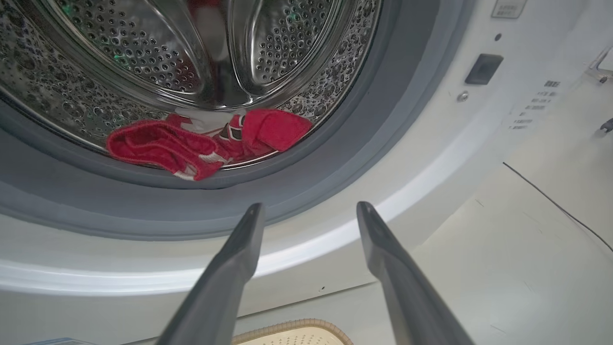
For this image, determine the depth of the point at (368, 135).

Approximately 18.5 cm

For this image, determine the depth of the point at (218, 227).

Approximately 19.8 cm

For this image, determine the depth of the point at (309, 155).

Approximately 21.8 cm

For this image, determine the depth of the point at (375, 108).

Approximately 17.9 cm

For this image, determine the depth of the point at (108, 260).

Approximately 18.8 cm

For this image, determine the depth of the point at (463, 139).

Approximately 17.9 cm

